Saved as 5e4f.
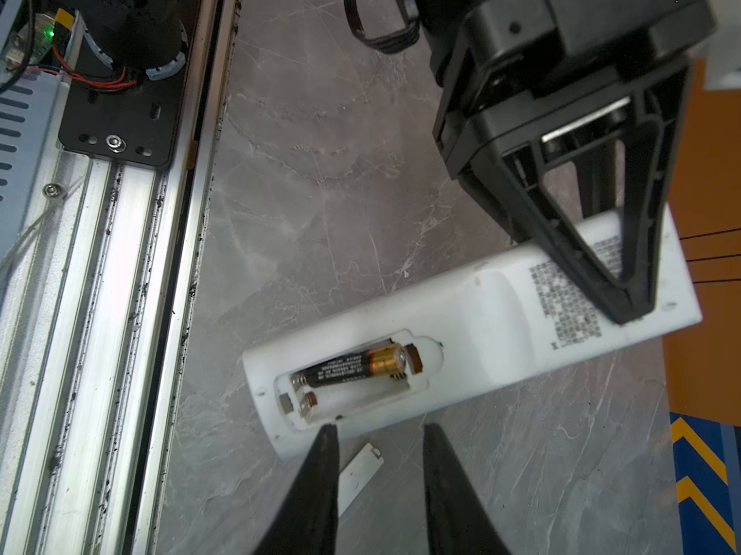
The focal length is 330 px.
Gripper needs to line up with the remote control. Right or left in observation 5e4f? Right
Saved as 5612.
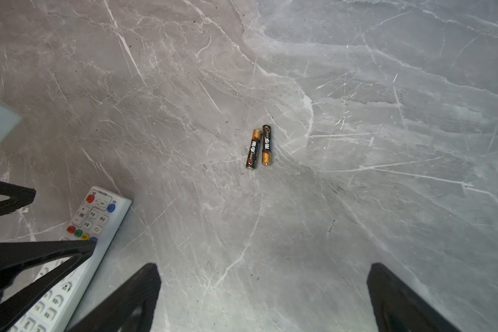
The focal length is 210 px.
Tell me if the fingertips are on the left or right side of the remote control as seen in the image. Right
